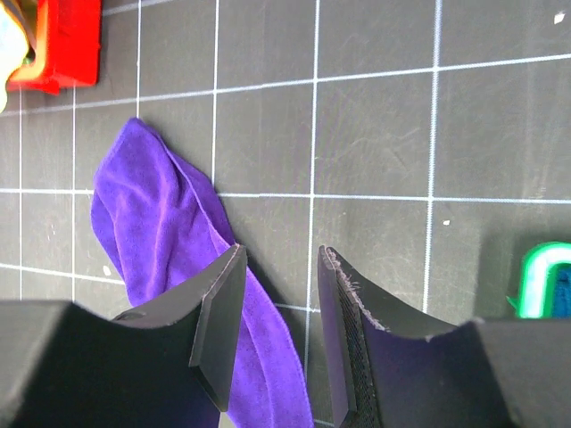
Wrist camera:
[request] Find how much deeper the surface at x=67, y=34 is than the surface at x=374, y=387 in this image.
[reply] 30.9cm
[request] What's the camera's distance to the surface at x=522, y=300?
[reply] 21.9cm
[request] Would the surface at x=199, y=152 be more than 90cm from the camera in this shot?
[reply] No
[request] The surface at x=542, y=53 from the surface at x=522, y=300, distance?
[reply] 18.7cm
